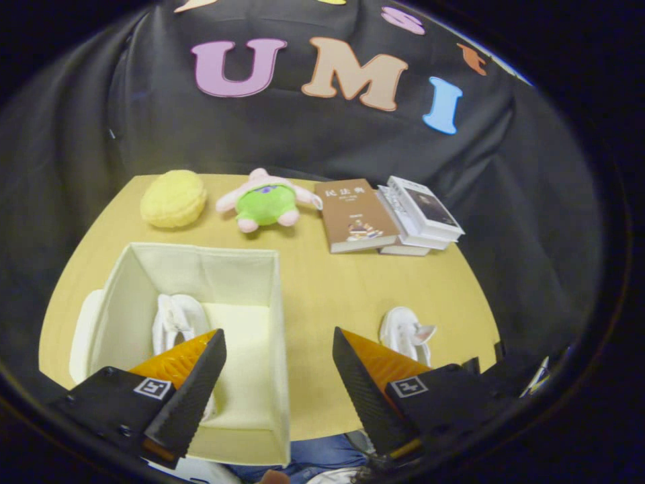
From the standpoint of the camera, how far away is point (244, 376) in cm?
25.6

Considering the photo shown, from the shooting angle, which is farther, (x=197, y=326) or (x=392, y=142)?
(x=392, y=142)

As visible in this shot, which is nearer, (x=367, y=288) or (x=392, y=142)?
(x=367, y=288)

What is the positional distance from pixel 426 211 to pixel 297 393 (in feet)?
1.967

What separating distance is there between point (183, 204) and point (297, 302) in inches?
13.57

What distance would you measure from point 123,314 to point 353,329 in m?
0.386

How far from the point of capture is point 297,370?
307 millimetres

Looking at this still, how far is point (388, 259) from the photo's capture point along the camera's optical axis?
54.8 centimetres

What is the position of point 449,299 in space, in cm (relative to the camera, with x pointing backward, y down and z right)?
(-50.8, 16.9, 35.4)

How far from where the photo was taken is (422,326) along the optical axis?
0.322 metres

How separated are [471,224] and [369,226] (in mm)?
889

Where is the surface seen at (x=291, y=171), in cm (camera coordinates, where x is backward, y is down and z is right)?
(-84.8, -32.8, -11.5)

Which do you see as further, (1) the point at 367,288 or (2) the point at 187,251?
(1) the point at 367,288

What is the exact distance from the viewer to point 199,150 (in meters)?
0.673

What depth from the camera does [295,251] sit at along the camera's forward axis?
49.1 centimetres

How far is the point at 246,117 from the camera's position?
2.051 feet

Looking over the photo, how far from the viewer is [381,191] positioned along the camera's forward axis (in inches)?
27.66

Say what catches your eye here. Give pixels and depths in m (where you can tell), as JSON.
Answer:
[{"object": "light wood table", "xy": [333, 296], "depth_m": 0.434}, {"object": "lid", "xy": [82, 336]}, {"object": "yellow round plush", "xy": [173, 199], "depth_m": 0.396}, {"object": "brown book", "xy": [355, 215], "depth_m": 0.556}, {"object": "storage box", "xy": [275, 323]}]
